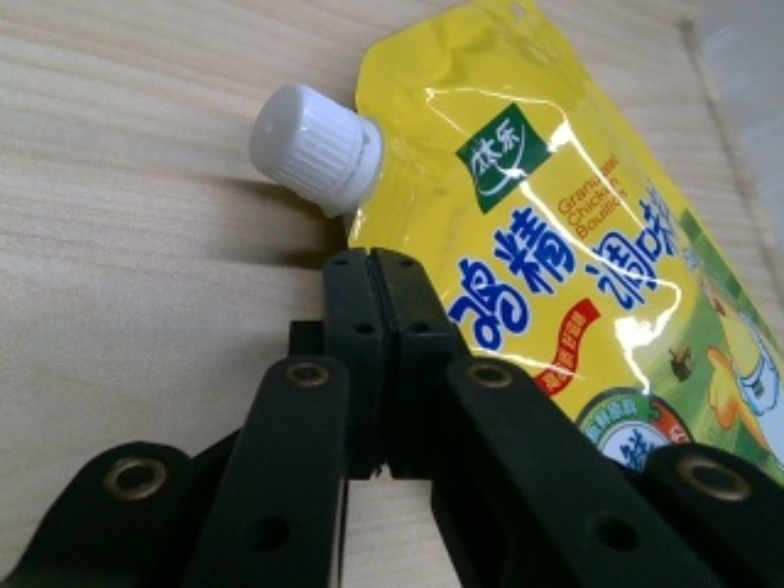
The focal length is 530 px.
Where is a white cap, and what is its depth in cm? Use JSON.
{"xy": [314, 140], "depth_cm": 9.6}
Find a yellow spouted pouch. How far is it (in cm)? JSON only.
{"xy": [505, 182], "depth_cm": 12.1}
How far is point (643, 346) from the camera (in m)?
0.122
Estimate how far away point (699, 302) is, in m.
0.137
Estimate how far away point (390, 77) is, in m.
0.125
